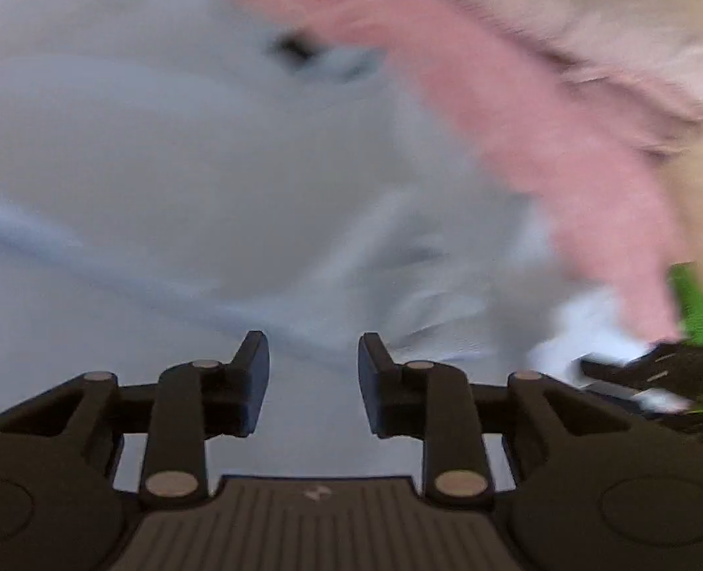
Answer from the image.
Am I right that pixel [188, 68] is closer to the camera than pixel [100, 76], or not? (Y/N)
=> N
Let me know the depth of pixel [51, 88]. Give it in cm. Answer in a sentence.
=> Judging by eye, pixel [51, 88] is 22.4 cm from the camera.
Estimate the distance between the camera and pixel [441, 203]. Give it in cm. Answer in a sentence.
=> The depth of pixel [441, 203] is 39.4 cm.
